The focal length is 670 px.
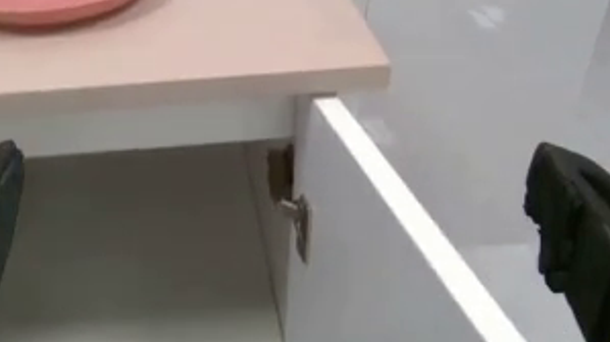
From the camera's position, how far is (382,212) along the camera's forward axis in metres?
0.372

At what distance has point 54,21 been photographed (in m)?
0.457

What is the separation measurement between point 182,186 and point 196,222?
0.073m

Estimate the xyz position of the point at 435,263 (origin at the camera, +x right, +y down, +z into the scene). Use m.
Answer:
(0.061, 0.045, 0.329)

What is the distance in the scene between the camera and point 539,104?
1293mm

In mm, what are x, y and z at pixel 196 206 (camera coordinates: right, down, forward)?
(-145, 48, 852)

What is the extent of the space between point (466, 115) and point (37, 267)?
2.725 feet

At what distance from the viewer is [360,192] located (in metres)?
0.397

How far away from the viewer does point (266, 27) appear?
47.3cm

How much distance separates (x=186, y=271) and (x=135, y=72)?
1.284 ft

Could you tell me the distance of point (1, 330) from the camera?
2.241ft

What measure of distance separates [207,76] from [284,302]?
0.340 meters

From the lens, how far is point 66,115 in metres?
0.414

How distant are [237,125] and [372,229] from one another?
0.422 feet

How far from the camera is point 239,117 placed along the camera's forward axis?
0.452m

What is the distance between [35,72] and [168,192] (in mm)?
466

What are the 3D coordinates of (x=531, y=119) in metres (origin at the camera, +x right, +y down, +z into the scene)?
(0.421, -0.097, 1.316)

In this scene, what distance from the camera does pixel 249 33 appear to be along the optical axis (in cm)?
46.6
